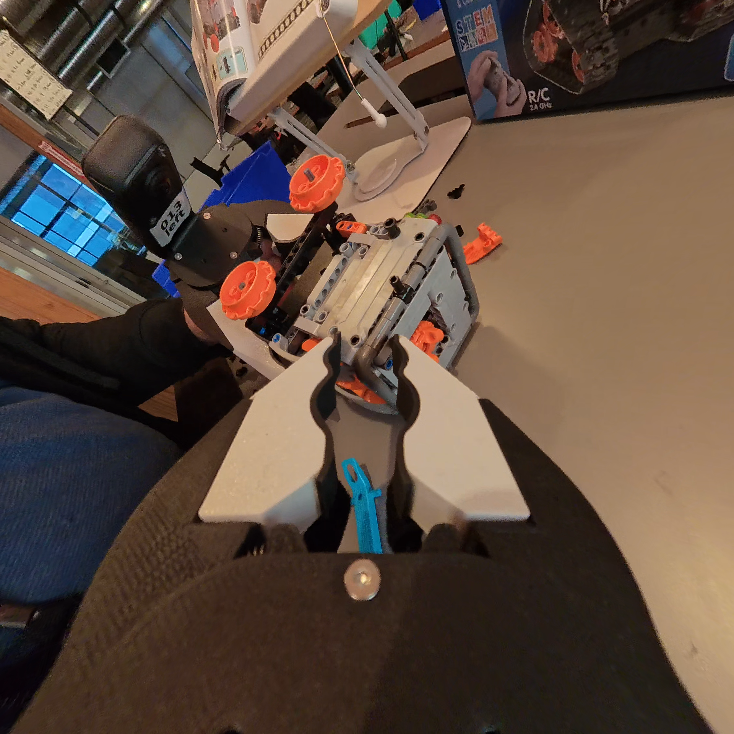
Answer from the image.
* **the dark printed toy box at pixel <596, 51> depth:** 23 centimetres
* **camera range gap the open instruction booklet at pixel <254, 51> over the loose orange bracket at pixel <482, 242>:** 6 centimetres
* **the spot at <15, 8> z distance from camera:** 286 centimetres
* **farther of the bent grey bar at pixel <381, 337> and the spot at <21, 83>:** The spot at <21, 83>
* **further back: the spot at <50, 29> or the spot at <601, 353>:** The spot at <50, 29>
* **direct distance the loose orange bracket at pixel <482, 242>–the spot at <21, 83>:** 304 centimetres
